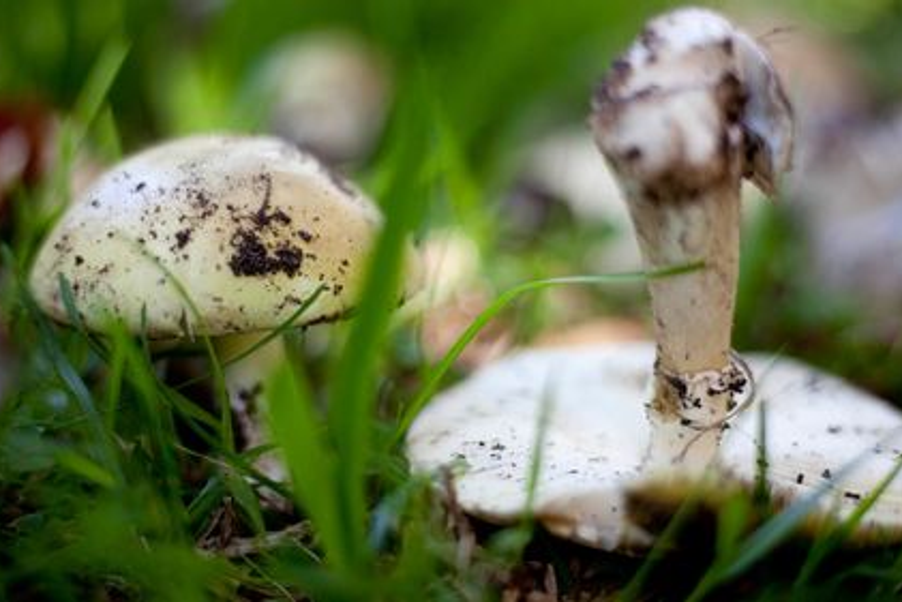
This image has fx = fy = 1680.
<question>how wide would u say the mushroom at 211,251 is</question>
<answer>6.6 cm</answer>
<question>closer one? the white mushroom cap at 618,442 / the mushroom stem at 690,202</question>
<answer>the mushroom stem</answer>
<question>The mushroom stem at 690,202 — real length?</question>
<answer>7.7 cm</answer>
